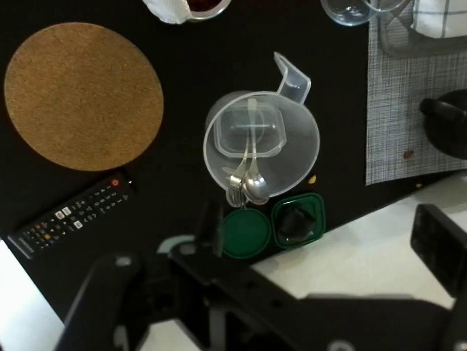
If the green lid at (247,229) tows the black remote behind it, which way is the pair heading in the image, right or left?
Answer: right
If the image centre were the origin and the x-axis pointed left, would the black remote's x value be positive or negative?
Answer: positive
